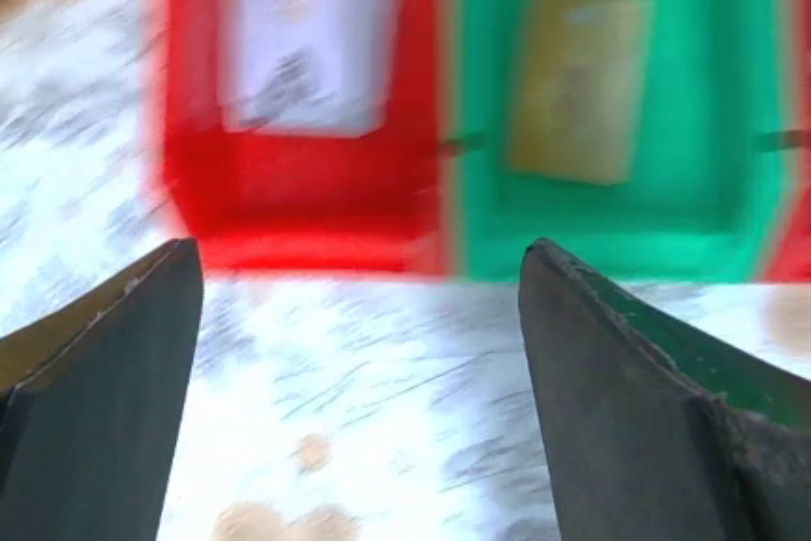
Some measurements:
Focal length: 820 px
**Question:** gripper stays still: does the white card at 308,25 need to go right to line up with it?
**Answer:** Yes.

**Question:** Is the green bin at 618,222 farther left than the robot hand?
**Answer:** No.

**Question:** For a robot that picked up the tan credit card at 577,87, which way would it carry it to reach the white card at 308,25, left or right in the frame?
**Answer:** left

